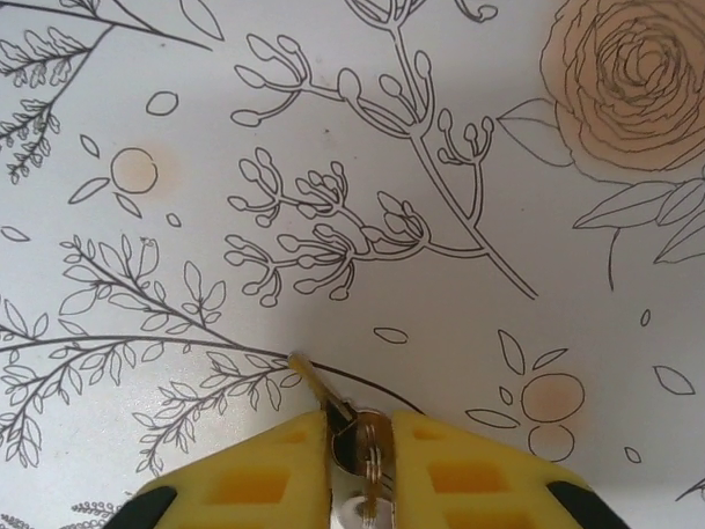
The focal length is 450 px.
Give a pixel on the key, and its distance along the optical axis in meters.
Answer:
(352, 448), 0.093 meters

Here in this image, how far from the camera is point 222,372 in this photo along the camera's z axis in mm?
92

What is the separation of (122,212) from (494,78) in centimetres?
7.4

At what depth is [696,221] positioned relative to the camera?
8.4 cm

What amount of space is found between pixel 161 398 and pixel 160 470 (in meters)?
0.017

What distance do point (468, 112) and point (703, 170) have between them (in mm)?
45

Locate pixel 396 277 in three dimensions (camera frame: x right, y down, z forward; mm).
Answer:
(8, 2, 88)

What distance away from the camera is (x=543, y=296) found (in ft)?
0.287

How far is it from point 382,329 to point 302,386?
0.066 ft

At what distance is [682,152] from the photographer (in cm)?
8.2

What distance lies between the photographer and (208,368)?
3.62 inches

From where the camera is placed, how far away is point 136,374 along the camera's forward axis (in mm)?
93

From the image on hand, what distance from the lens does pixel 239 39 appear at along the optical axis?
0.081 m

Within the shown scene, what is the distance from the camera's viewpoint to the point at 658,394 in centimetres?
9.0

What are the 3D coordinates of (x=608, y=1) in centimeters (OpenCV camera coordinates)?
(4.5, -4.6, 7.8)
